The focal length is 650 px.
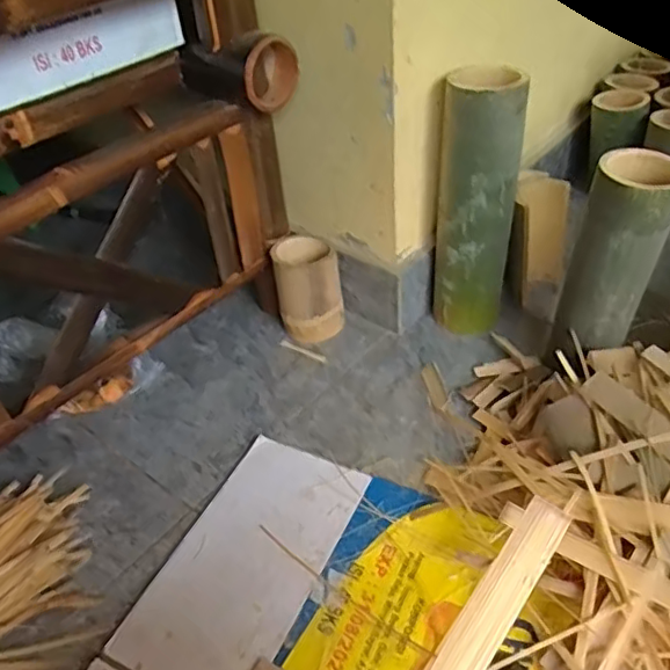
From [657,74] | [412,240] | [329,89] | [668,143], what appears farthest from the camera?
[657,74]

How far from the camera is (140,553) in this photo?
0.669 meters

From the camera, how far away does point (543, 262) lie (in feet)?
3.117

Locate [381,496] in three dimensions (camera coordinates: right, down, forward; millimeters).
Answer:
(50, 171, 685)

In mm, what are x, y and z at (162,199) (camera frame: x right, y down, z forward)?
(-300, -235, 1128)

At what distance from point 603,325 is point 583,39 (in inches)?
23.37

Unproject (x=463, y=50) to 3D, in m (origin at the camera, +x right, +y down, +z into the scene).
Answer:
(0.157, -0.349, 0.795)

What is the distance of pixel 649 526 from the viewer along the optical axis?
55.3 cm

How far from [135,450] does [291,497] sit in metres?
0.212

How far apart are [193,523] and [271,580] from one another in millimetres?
115

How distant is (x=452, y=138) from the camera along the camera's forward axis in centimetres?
74.3

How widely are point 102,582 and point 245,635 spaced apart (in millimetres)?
162

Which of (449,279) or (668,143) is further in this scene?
(668,143)

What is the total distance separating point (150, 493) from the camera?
721mm

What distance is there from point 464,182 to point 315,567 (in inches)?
18.01

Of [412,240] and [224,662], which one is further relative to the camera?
[412,240]

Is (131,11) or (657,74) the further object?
(657,74)

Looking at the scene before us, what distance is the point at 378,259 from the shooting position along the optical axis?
865 mm

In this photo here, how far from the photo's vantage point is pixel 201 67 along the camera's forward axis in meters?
0.778

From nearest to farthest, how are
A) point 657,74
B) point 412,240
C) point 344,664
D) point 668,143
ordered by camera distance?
point 344,664 → point 412,240 → point 668,143 → point 657,74

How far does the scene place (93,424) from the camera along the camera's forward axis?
0.799 meters

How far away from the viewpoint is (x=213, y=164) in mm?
743

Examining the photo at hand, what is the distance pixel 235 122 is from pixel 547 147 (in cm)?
59.0
